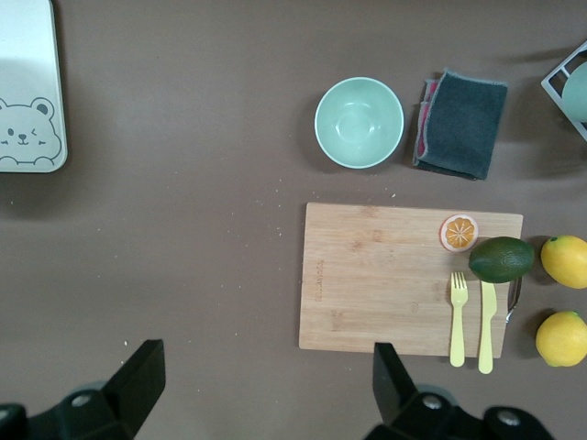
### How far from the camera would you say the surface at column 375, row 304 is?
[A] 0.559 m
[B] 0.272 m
[A] 0.559 m

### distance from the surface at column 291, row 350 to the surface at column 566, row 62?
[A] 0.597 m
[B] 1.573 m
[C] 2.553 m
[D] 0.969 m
[A] 0.597 m

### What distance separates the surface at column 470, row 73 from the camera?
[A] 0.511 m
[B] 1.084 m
[A] 0.511 m

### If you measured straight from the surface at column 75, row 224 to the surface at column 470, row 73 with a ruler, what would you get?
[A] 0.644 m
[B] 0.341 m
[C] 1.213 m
[A] 0.644 m

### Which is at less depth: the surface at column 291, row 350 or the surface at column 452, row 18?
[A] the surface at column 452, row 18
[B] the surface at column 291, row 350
[A] the surface at column 452, row 18

